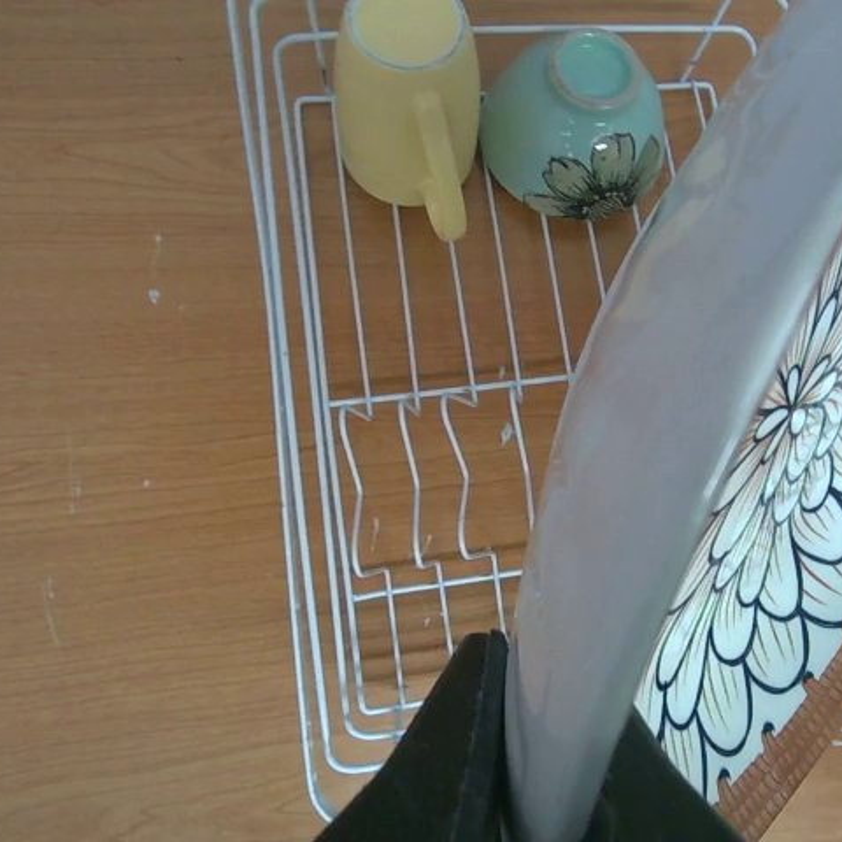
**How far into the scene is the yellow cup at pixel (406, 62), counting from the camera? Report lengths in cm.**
31.7 cm

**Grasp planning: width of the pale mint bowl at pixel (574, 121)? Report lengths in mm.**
104 mm

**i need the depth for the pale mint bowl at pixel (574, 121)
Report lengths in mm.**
383 mm

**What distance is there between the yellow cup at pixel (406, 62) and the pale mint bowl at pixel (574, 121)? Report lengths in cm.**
10.6 cm

